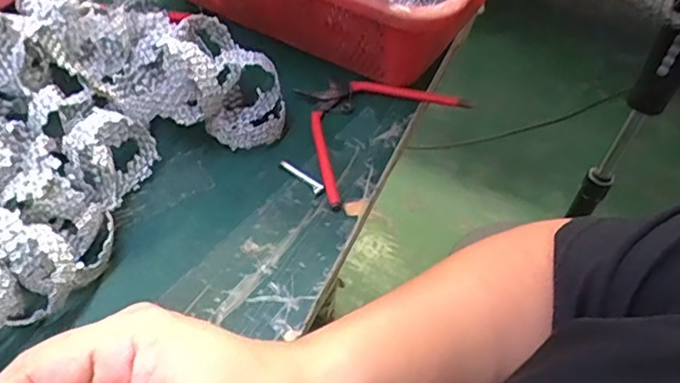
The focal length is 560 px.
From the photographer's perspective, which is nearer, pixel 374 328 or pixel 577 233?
pixel 374 328

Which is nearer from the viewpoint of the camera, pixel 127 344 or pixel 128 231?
pixel 127 344

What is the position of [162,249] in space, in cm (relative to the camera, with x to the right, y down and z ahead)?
(-12.2, 4.0, 38.6)

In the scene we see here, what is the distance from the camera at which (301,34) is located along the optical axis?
19.79 inches

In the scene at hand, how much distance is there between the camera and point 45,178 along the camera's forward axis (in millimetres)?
344

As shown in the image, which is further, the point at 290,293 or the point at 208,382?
the point at 290,293

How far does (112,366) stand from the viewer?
19.9 cm

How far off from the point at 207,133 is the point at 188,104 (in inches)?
1.87

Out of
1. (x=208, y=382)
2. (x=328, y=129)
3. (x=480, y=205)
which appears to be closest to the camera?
(x=208, y=382)

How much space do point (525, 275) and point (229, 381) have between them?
177 mm

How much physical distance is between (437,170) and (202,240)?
1.03 m

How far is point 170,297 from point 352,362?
172 millimetres

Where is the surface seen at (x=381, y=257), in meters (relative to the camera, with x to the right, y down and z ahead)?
(0.090, 0.143, 1.230)

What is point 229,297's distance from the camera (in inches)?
14.44

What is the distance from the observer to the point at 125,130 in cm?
41.9

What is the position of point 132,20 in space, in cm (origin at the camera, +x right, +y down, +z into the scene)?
(-16.9, -14.0, 45.8)

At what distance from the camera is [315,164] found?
17.10 inches

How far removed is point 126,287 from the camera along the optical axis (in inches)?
14.50

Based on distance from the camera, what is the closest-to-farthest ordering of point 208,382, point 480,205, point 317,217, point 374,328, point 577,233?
point 208,382
point 374,328
point 577,233
point 317,217
point 480,205

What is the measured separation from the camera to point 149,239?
39.2cm

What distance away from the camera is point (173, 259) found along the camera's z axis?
382 millimetres

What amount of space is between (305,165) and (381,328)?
0.20 metres

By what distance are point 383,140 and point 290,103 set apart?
0.09 m
